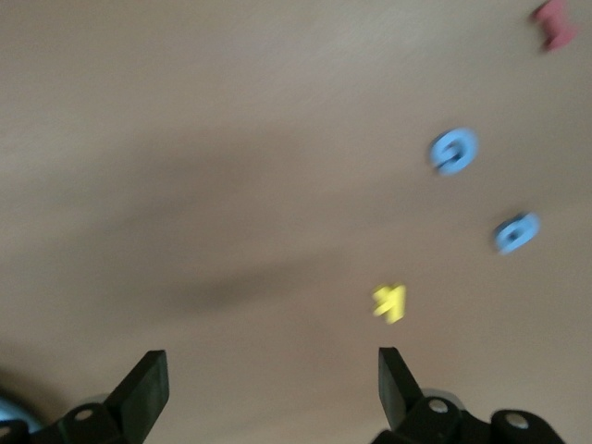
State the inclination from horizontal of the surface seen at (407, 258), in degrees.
About 0 deg.
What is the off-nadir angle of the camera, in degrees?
About 19 deg.
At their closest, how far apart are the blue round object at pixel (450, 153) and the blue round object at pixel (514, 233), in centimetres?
About 6.5 centimeters.
